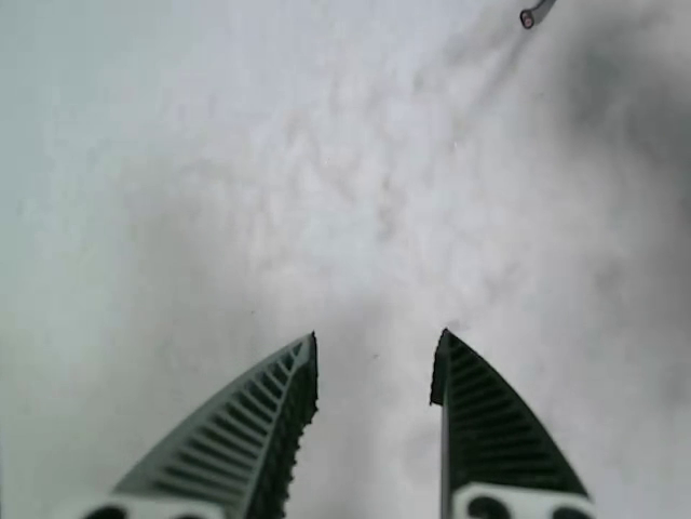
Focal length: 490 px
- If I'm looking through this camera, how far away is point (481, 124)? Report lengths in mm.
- Point (481, 124) is at a depth of 175 mm.
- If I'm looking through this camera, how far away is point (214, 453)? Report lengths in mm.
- Point (214, 453) is at a depth of 86 mm.
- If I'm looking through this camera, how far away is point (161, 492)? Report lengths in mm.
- Point (161, 492) is at a depth of 78 mm.
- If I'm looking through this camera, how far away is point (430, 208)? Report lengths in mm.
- Point (430, 208) is at a depth of 174 mm.
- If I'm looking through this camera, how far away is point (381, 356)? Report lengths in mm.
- Point (381, 356) is at a depth of 167 mm.
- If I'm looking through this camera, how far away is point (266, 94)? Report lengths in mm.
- Point (266, 94) is at a depth of 203 mm.
